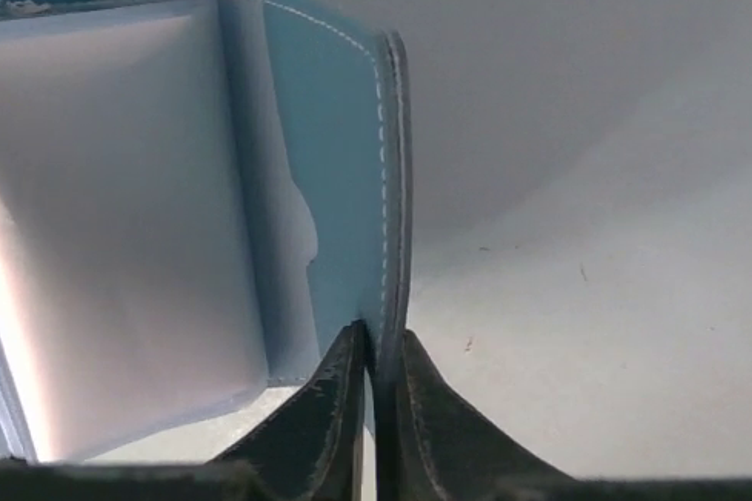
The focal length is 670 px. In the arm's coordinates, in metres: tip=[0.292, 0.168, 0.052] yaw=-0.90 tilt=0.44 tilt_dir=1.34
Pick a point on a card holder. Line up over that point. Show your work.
Card holder: at (109, 155)
Going straight down, the gripper lands at: (421, 247)
Offset right in the image ≈ -0.056 m
Offset up in the image ≈ 0.039 m
Image right, in the arm's axes = (cos(yaw), sin(yaw)) = (cos(-0.90), sin(-0.90)) = (0.622, -0.783)
Image up, in the arm's axes = (-sin(yaw), cos(yaw)) = (0.783, 0.622)
Move = offset right · image right + offset up · image up = -0.056 · (0.622, -0.783) + 0.039 · (0.783, 0.622) = (-0.004, 0.068) m
New position = tip + move = (0.292, 0.168) + (-0.004, 0.068) = (0.288, 0.236) m
Distance to move = √((-0.004)² + 0.068²) = 0.068 m
Lined up already (within 0.02 m)? 0.068 ≥ 0.02, so no
